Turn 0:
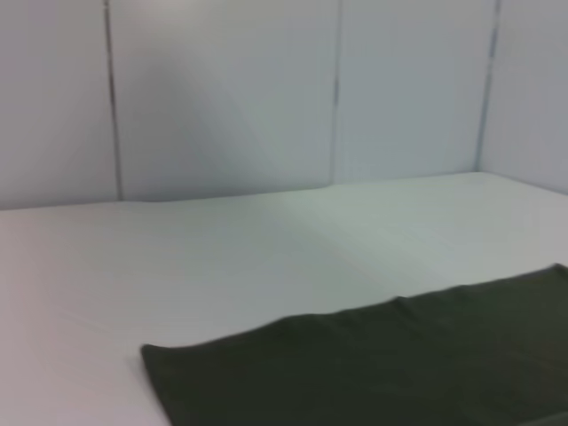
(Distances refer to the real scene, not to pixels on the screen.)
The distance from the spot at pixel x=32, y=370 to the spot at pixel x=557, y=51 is 956 mm.
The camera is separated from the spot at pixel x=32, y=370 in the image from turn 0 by 424 mm.
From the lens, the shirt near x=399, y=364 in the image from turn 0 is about 448 mm away.
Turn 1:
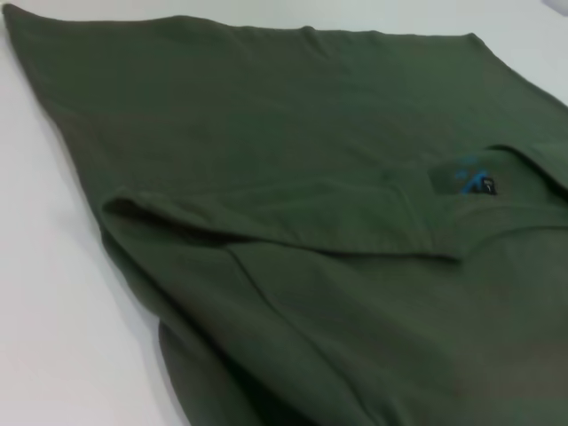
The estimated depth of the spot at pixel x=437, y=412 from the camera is 242 mm.
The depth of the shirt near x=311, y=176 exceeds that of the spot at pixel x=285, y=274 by 78 mm.
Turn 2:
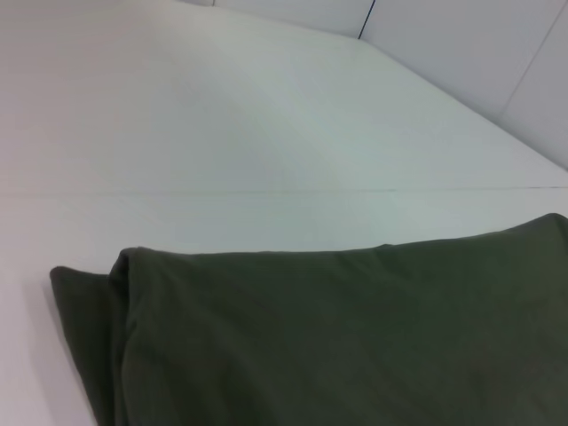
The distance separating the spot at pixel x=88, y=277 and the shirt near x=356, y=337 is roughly 162 mm.
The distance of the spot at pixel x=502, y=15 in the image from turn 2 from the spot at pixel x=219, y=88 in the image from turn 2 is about 556 mm.
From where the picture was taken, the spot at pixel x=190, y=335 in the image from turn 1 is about 235 mm away.
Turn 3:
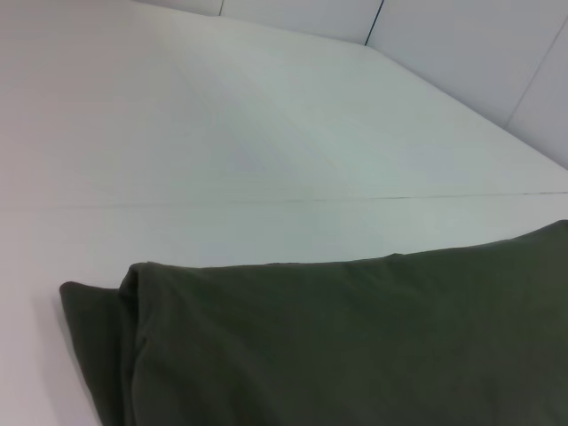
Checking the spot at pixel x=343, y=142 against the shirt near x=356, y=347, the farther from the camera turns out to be the spot at pixel x=343, y=142.
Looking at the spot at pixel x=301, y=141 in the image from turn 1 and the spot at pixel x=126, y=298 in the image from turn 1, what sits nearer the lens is the spot at pixel x=126, y=298 in the image from turn 1.
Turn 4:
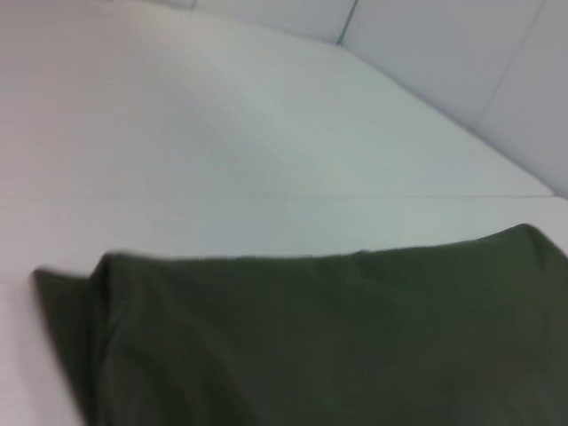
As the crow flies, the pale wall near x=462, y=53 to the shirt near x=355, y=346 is 771 mm.
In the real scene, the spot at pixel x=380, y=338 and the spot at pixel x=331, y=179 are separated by 243 mm, point to point.
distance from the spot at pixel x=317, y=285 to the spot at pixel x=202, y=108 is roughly 297 mm
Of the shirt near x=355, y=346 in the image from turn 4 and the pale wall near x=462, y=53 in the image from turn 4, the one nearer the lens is the shirt.
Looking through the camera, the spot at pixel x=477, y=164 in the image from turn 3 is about 735 mm away.
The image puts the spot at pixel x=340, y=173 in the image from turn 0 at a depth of 991 mm.
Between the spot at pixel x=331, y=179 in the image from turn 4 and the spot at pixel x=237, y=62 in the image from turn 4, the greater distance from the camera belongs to the spot at pixel x=237, y=62 in the image from turn 4.
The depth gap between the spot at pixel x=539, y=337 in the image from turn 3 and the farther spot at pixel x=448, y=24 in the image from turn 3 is 596 mm.
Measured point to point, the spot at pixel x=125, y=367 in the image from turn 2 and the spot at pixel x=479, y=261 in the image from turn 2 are 338 mm apart.
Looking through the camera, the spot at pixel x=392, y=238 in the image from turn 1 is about 322 mm away.
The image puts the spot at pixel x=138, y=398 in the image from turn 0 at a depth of 395 mm.
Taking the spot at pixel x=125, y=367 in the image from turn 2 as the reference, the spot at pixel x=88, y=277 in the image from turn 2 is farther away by 43 mm.
